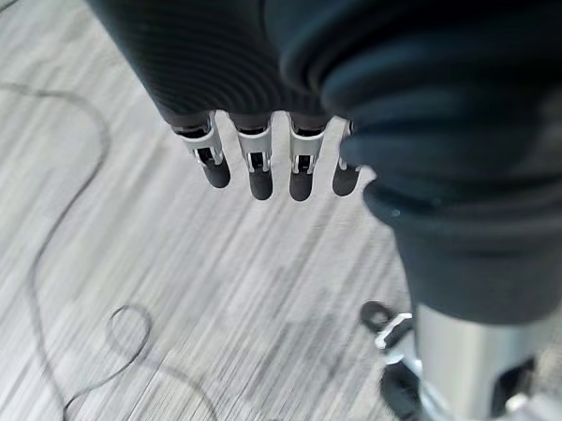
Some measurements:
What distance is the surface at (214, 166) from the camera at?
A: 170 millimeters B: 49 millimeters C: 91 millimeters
A: 170 millimeters
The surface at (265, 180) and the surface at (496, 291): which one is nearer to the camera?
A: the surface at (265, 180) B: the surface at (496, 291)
B: the surface at (496, 291)
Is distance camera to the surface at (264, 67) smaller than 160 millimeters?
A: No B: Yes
B: Yes
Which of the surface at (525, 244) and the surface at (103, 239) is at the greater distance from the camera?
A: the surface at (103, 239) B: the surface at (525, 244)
A: the surface at (103, 239)
